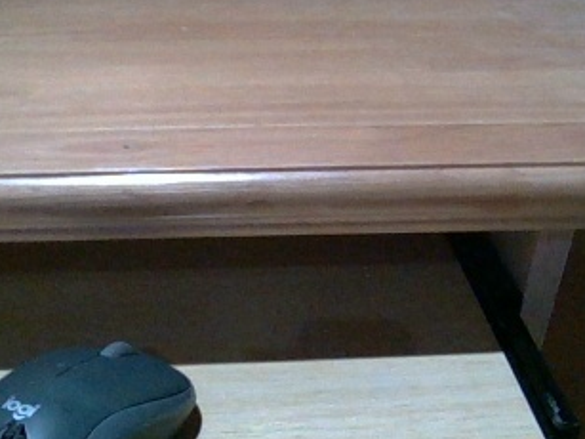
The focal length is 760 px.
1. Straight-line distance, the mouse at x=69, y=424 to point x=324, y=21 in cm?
Roughly 34.7 centimeters
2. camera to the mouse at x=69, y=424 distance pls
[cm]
Roughly 21.3 centimeters
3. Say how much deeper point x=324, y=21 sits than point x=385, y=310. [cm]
Roughly 16.6 centimeters
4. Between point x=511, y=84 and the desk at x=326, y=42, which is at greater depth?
The desk at x=326, y=42
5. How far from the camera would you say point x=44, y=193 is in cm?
Roughly 26.1 centimeters
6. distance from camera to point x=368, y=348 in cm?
Roughly 30.7 centimeters
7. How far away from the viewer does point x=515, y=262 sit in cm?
Roughly 32.2 centimeters
